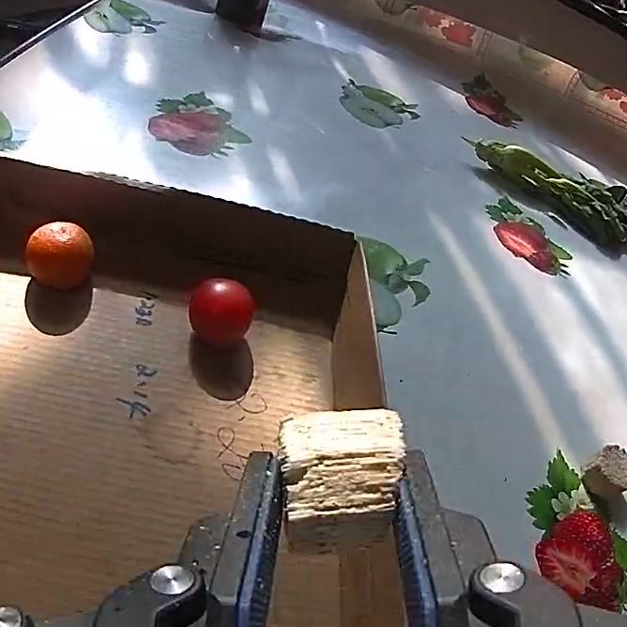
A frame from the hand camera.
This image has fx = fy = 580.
Pulling the cardboard box at pixel <22, 444> to centre it in the picture: is the leading edge its left or right side?
Answer:
right
To move the orange at pixel <59, 249> to the centre of the picture, should it be slid left or right?
Answer:
right
If the goal is to get the orange at pixel <59, 249> nearer the photo's vertical midline, should I tap its right or left side?
Answer:
left
